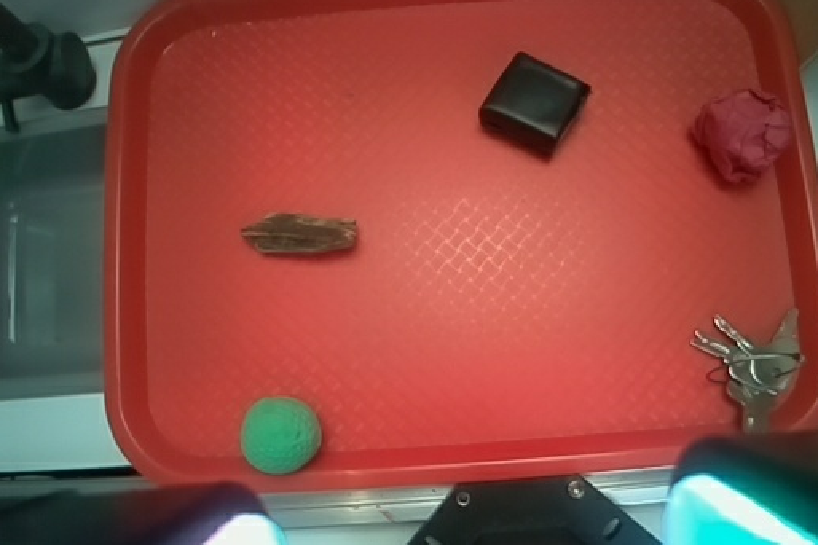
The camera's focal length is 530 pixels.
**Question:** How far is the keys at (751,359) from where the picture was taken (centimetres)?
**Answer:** 29.1 centimetres

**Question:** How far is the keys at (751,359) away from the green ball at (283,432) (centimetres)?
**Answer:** 25.7 centimetres

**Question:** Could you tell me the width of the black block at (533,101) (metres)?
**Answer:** 0.048 metres

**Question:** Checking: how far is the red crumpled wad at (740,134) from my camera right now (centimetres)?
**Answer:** 28.4 centimetres

